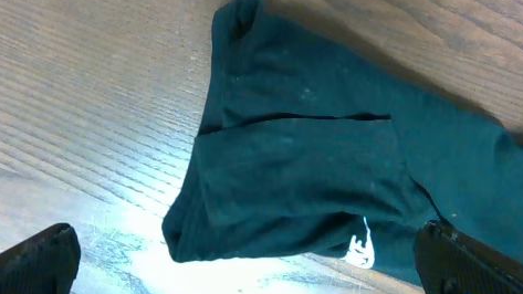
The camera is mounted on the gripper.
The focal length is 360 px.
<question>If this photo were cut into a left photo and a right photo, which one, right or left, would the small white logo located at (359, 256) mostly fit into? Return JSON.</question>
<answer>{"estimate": "right"}</answer>
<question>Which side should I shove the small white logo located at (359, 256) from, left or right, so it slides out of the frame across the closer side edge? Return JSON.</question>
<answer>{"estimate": "left"}</answer>
